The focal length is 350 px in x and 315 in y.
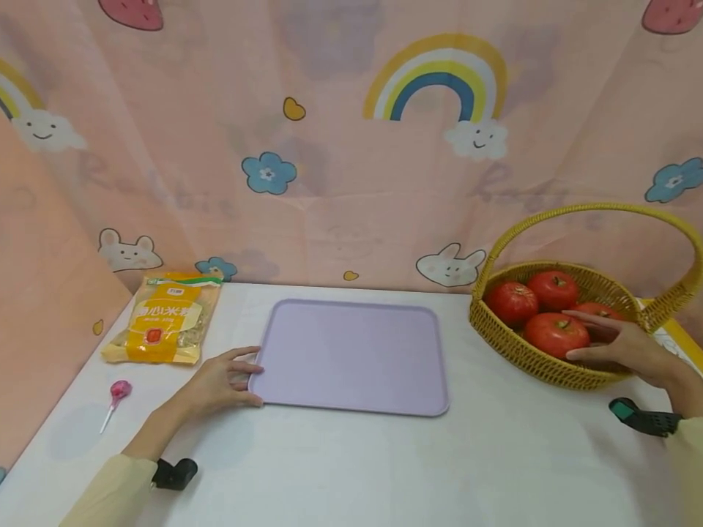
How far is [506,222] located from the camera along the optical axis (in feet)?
2.011

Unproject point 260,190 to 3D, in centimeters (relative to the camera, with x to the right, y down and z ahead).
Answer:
(-14.9, -13.3, 57.5)

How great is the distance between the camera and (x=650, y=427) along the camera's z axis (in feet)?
1.290

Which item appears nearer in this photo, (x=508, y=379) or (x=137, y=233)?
(x=508, y=379)

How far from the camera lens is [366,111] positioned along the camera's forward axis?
487 millimetres

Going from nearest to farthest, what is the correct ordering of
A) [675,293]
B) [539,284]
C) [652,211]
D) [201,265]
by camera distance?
1. [652,211]
2. [675,293]
3. [539,284]
4. [201,265]

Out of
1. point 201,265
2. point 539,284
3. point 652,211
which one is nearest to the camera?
point 652,211

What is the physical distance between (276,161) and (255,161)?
33 mm

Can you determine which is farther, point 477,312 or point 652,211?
point 477,312

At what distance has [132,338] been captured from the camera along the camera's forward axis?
567 mm

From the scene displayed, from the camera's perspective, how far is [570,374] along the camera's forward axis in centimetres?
51.7

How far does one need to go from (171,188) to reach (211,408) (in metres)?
0.387

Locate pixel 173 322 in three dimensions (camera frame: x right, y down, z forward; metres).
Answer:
(-0.298, 0.109, 0.582)

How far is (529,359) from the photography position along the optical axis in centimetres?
54.4

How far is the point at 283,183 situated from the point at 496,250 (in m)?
0.343

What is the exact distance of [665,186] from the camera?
0.553 metres

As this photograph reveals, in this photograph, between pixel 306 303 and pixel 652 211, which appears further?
pixel 306 303

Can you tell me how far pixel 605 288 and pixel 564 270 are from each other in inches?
2.82

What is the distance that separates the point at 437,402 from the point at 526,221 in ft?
1.030

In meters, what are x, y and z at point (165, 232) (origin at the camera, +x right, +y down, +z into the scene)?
(-0.349, -0.063, 0.651)

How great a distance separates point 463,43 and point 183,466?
656 mm

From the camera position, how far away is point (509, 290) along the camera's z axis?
1.990 ft

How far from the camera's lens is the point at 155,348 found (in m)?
0.569
